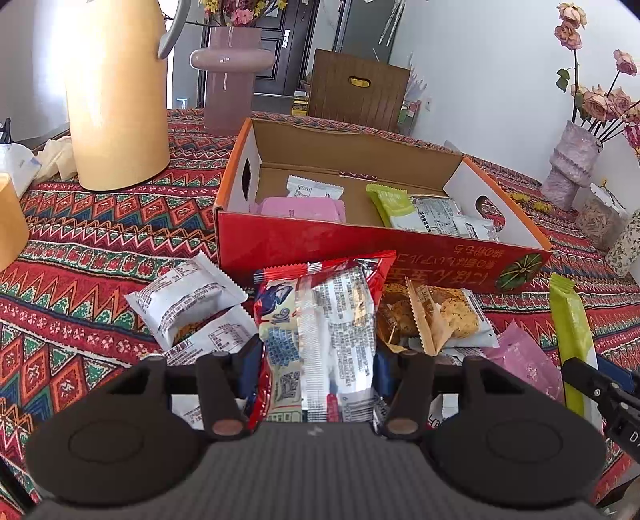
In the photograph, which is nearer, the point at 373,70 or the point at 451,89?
the point at 373,70

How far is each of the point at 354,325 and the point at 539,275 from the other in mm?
356

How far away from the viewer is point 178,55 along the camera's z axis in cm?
201.7

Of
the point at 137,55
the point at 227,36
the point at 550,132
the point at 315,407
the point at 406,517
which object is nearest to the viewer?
the point at 406,517

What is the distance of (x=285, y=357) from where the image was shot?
0.125 meters

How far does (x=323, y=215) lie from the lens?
9.95 inches

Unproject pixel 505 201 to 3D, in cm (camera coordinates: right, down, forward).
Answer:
(24.1, -8.3, 31.8)

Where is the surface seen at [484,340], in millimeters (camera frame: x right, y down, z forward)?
(122, 53, 188)

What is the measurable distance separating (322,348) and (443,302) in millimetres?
112

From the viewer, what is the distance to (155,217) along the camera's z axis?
10.83 inches

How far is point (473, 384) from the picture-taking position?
7.5 centimetres

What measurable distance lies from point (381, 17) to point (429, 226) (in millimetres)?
3014

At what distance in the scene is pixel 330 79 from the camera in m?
1.028

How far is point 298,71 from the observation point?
382.8 cm

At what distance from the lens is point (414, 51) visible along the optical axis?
1860 millimetres

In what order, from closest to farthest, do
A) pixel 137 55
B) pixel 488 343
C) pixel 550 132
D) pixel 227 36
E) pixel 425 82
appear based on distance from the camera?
1. pixel 488 343
2. pixel 137 55
3. pixel 227 36
4. pixel 550 132
5. pixel 425 82

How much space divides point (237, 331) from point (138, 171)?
0.263 m

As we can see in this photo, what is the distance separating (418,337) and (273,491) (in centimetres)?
18.3

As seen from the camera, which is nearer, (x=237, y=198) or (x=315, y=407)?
(x=315, y=407)

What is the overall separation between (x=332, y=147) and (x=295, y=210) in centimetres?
17.5

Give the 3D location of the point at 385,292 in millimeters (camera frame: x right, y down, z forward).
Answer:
(54, 20, 226)

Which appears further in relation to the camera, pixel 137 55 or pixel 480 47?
pixel 480 47

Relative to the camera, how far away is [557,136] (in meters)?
0.713
